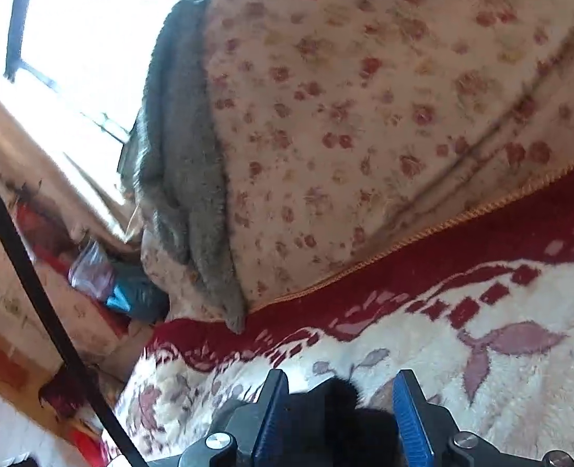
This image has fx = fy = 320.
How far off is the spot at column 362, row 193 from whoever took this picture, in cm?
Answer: 39.6 cm
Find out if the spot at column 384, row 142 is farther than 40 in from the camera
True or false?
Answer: false
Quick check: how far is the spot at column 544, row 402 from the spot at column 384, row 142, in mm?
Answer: 316 mm
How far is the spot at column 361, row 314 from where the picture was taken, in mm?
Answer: 345 mm
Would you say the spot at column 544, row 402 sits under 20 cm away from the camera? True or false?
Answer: true
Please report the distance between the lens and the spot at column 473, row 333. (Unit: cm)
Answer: 19.5 cm
